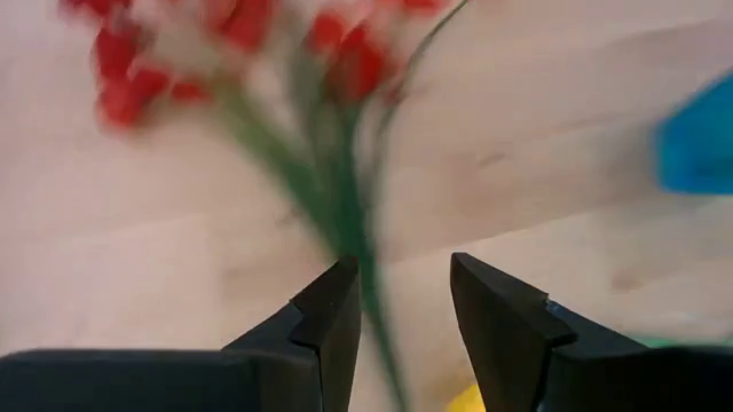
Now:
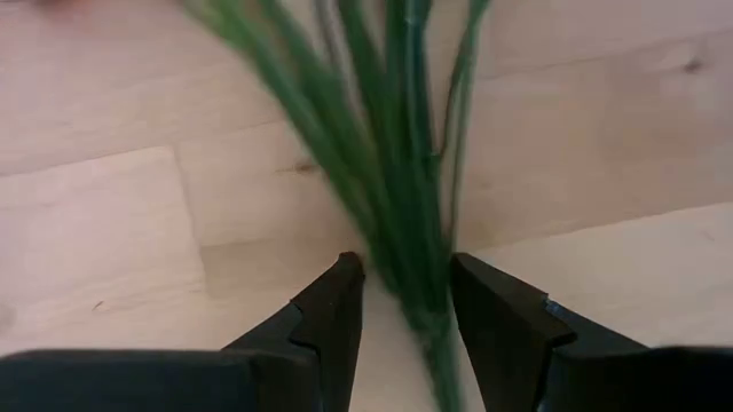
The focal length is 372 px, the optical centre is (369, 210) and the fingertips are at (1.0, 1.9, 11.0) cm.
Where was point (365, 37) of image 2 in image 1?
[323, 147]
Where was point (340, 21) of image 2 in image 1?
[308, 139]
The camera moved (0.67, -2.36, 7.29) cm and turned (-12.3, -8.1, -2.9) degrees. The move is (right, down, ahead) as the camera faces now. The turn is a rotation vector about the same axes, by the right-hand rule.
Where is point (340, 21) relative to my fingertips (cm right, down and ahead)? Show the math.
Match in image 1: (308, 139)
Lens distortion: small
With the camera's turn undone = (308, 139) rotated by (12.3, 8.1, 2.9) degrees = (365, 51)
Shift in y = 51 - 21 = 30 px
Pixels from centre = 51 - 210 = -159 px
Depth = (focal length * move down - pixels from centre * move ahead) / shift = (372 * (-2.36) - (-159) * 7.29) / 30 = (-877.92 - (-1159.11)) / 30 = 281.19 / 30 = 9.4 cm
Right of the camera = (x - centre x) * depth / focal length = (340 - 369) * 9.4 / 372 = -0.7 cm
Down from the camera = (y - centre y) * depth / focal length = (21 - 210) * 9.4 / 372 = -4.8 cm
From the fingertips = (right, down, depth) - fingertips = (-0.7, -4.8, 9.4) - (1.0, 1.9, 11.0) = (-1.7, -6.7, -1.6) cm
Is that point where the fingertips would close? no
